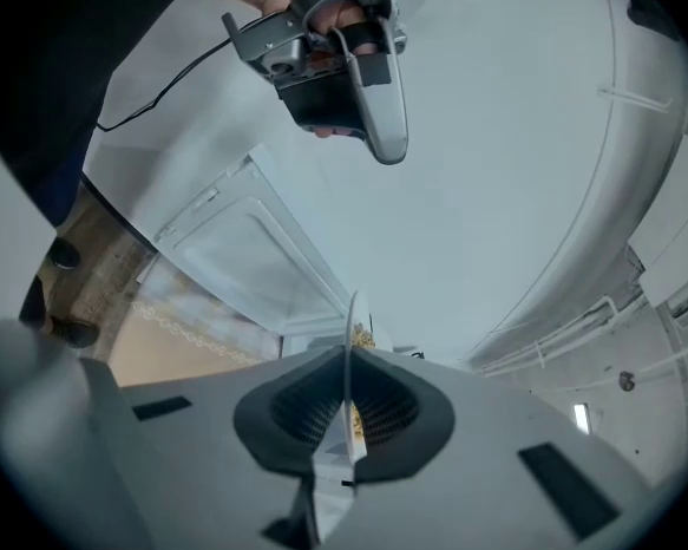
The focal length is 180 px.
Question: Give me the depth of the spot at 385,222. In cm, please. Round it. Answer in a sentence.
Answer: It's roughly 59 centimeters from the lens.

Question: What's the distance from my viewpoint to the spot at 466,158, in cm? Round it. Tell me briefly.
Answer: About 40 centimeters from the camera.

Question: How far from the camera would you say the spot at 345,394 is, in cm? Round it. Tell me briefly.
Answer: About 10 centimeters.

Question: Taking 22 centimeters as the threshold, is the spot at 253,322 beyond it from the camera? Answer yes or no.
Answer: Yes

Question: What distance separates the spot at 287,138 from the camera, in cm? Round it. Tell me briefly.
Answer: Roughly 36 centimeters from the viewpoint.

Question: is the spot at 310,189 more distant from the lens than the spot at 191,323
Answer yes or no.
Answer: Yes

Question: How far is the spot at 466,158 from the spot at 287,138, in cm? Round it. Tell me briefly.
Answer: Estimated: 51 centimeters.

